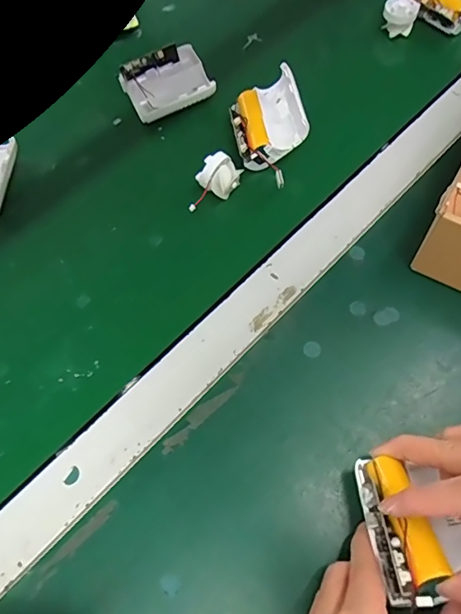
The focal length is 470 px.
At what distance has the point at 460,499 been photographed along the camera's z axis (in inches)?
9.35

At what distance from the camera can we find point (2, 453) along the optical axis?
0.34 meters

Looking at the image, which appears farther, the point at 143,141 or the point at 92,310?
the point at 143,141

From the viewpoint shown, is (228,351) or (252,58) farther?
(252,58)

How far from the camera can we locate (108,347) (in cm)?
37.2

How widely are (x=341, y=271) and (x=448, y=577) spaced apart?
0.22 metres

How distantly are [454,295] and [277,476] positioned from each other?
19.8 centimetres

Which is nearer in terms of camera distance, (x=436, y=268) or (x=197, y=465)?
(x=197, y=465)

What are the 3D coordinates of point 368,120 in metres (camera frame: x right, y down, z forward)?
(0.157, -0.213, 0.541)

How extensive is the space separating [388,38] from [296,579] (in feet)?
1.77

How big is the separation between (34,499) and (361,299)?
0.910 ft

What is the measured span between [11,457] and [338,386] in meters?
0.24

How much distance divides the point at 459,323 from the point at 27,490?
336mm

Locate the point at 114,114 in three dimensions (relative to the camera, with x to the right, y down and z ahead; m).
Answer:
(-0.118, -0.195, 0.482)

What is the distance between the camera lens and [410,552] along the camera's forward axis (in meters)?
0.25

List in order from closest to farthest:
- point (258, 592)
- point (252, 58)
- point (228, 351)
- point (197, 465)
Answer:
point (258, 592)
point (197, 465)
point (228, 351)
point (252, 58)

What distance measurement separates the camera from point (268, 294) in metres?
0.38

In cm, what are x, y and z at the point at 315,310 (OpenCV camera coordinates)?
(6.7, 0.3, 37.3)

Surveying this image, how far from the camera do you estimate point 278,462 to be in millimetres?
329

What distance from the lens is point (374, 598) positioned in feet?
0.78

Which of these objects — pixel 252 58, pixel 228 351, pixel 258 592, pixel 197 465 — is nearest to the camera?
pixel 258 592

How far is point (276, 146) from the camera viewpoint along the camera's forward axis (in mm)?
421

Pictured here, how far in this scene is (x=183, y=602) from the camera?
0.953 ft
